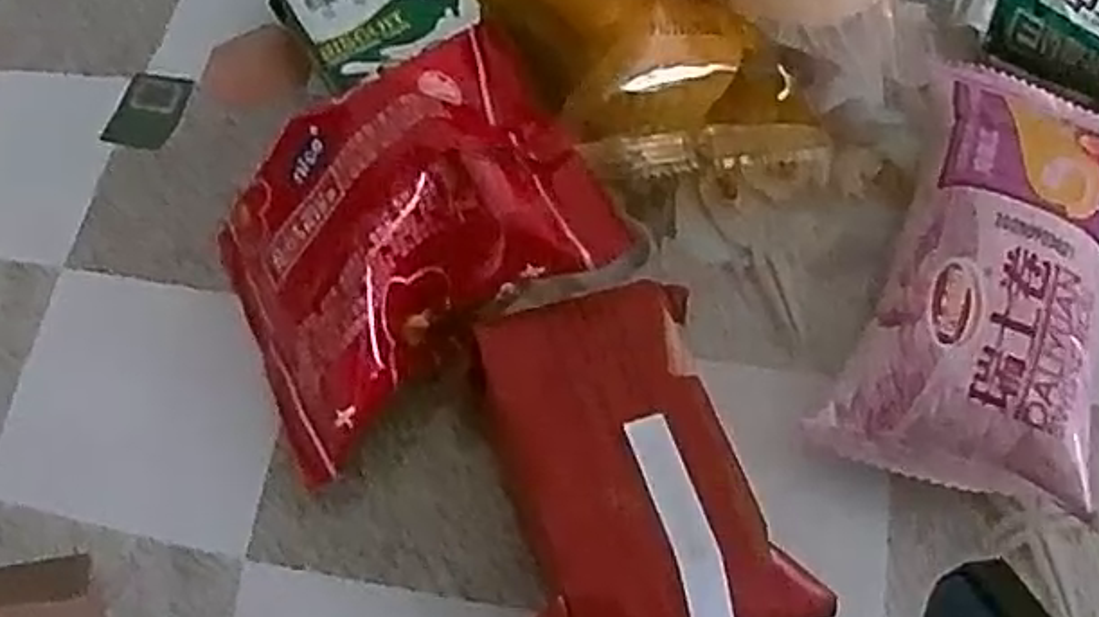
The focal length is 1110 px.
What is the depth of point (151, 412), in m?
0.245
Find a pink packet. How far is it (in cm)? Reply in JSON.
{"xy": [968, 384], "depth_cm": 19.9}
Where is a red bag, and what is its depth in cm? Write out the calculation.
Pixel: (428, 189)
Endpoints: (255, 342), (547, 116)
Span in the image = √((547 − 255)² + (342 − 116)²) = 369 px
Physical span ≈ 7.9 cm
Distance = focal length × physical span ÷ span in the image = 1110 × 7.9 ÷ 369 = 23.8 cm
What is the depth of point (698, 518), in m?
0.196
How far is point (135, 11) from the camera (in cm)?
31.1
